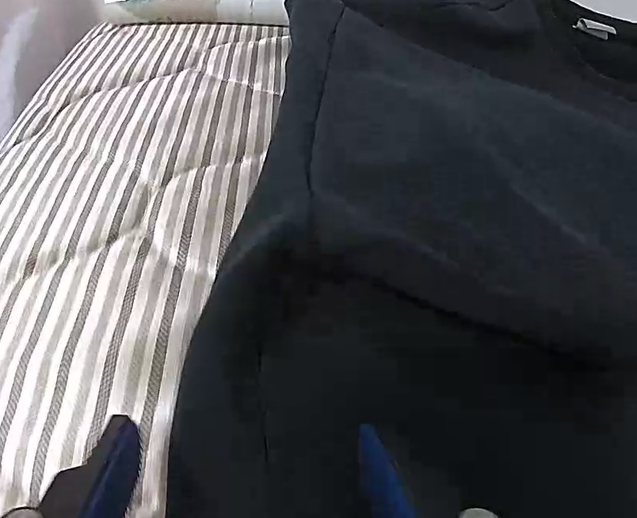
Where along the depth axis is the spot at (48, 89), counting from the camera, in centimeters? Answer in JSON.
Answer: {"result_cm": 24}
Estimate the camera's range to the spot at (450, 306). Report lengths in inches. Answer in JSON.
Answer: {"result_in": 6}
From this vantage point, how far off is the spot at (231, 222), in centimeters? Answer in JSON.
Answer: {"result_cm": 18}
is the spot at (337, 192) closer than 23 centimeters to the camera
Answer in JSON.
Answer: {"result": true}
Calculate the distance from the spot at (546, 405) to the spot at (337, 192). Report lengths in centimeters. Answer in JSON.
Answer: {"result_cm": 10}
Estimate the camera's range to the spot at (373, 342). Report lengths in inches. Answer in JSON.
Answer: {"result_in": 6}
